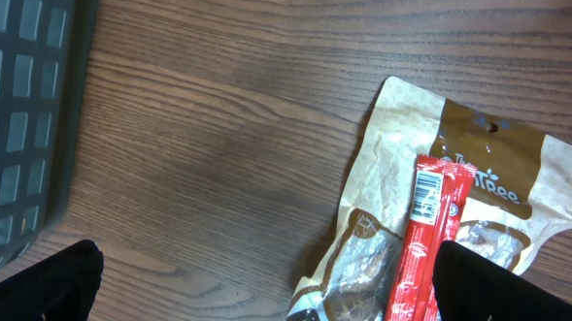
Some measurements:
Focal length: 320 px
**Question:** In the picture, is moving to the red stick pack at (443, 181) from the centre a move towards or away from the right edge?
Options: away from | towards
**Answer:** towards

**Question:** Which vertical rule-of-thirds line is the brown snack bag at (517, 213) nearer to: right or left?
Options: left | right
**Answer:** right

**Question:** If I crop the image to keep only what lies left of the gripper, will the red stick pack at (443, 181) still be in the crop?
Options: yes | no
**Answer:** no

